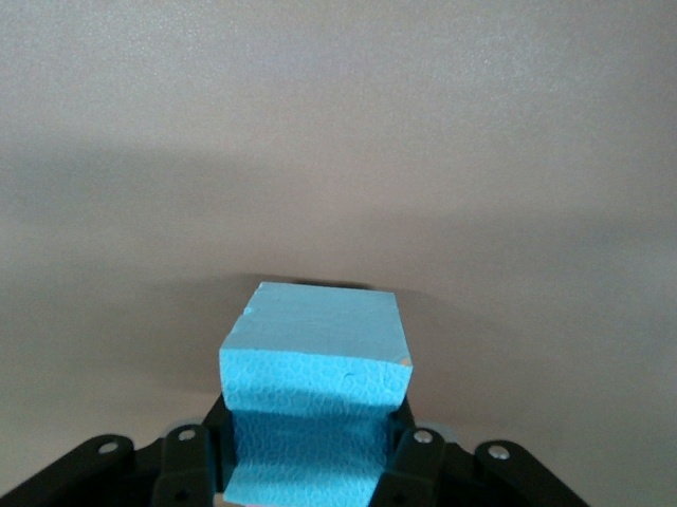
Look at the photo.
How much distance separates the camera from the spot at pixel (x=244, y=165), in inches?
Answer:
~7.2 in
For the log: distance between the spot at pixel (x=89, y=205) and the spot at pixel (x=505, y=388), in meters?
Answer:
~0.226 m
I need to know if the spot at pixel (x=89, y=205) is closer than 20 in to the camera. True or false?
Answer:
True
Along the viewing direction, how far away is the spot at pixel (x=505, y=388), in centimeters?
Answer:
~21.6 cm
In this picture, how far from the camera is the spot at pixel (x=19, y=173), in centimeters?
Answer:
~18.5 cm
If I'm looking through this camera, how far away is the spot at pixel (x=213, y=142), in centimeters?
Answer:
~18.0 cm
